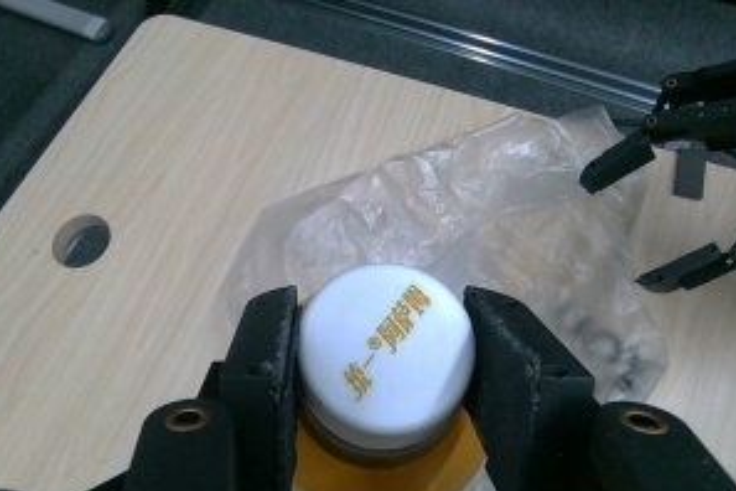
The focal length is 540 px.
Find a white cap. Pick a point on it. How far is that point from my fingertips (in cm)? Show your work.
Where the fingertips would meet: at (380, 333), depth ≈ 11.4 cm
White cap: at (387, 331), depth ≈ 9.1 cm
Ahead = object depth − fingertip depth = 9.1 − 11.4 = -2.3 cm
Right of the fingertips ≈ -0.1 cm
Down from the fingertips ≈ -0.2 cm
Distance = √(ahead² + right² + down²) = √((-2.3)² + (-0.1)² + (-0.2)²) = 2.3 cm
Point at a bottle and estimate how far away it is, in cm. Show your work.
Pixel: (390, 452)
Edge pixels: (303, 396), (459, 396)
Apparent size = 459 − 303 = 156 px
Physical size ≈ 2.6 cm
Depth = focal length × physical size / apparent size = 540 × 2.6 / 156 = 9.0 cm
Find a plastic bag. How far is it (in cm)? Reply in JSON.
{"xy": [474, 209], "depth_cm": 40.3}
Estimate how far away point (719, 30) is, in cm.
132.7
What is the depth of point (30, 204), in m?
0.459
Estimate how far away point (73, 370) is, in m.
0.397
